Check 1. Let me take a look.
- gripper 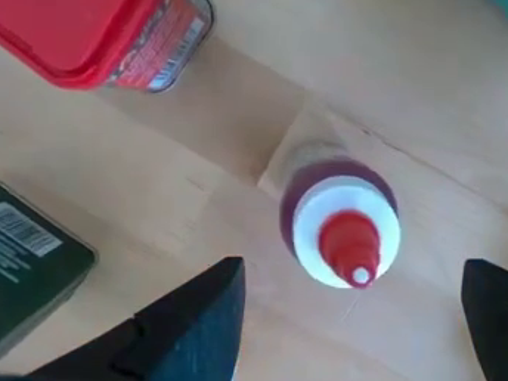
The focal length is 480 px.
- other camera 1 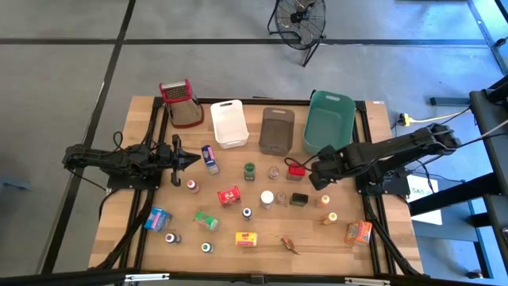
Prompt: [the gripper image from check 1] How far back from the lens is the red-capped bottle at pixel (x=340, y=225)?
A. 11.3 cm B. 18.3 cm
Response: A

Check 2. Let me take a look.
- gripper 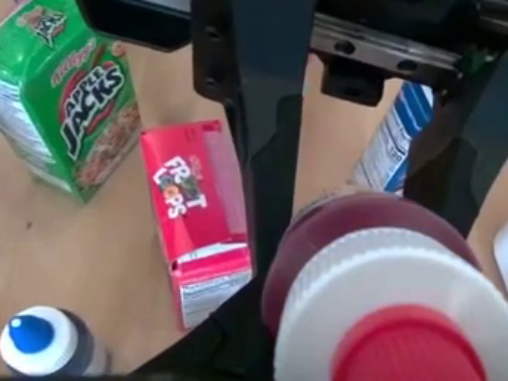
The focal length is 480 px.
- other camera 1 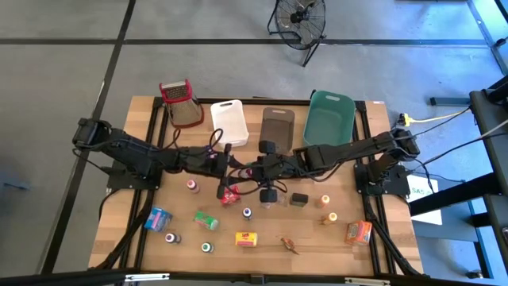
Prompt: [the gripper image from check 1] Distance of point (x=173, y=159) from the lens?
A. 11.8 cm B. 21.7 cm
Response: B

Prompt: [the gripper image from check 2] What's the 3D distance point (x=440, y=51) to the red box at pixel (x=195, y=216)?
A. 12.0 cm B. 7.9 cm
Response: A

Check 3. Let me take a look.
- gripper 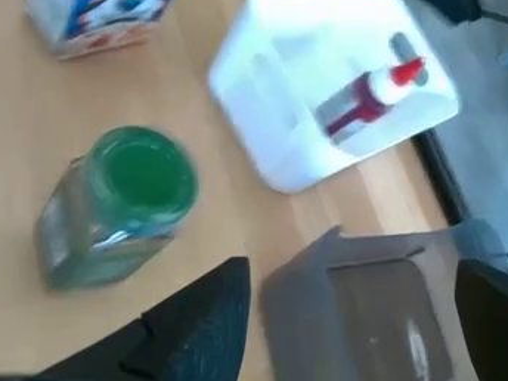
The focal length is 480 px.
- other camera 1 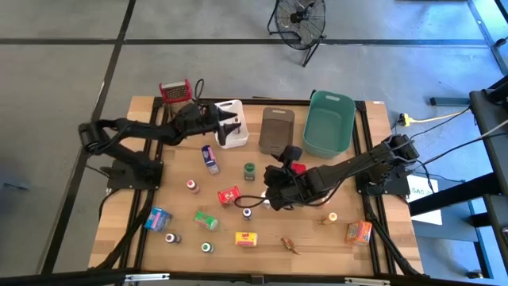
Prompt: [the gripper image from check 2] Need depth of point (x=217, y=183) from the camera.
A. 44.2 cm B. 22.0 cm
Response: B

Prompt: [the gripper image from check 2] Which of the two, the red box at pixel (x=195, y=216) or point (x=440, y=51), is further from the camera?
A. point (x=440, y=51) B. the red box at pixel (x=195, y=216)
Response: B

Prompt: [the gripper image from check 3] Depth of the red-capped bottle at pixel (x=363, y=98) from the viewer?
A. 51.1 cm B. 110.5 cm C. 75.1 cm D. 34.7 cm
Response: D

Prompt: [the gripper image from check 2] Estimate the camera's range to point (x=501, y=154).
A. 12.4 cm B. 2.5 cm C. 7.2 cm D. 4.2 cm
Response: A

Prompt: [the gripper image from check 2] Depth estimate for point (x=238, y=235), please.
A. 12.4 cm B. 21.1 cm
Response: B

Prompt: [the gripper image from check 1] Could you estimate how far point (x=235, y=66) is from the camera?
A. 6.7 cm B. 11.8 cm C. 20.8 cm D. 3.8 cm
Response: C

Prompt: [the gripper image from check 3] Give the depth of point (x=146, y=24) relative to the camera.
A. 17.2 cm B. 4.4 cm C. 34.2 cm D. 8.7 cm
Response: C

